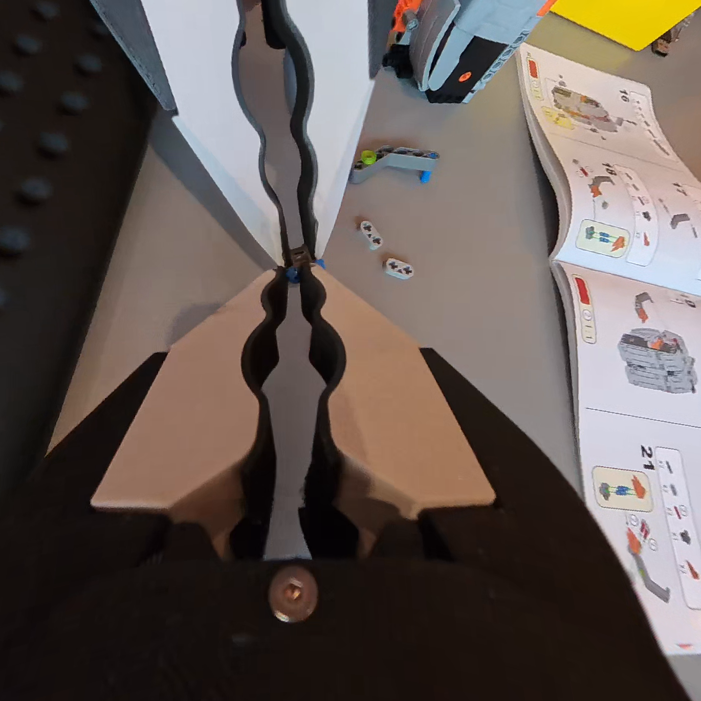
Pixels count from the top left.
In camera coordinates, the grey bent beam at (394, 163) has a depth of twenty-two centimetres.
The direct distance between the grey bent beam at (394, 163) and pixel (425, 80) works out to six centimetres.
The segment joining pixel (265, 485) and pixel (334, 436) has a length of nine centimetres.
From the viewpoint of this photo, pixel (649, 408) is twenty-five centimetres away.
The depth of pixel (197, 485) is seven centimetres.
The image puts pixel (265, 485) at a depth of sixteen centimetres.
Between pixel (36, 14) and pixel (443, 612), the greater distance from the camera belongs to pixel (36, 14).
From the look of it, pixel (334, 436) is eight centimetres from the camera.
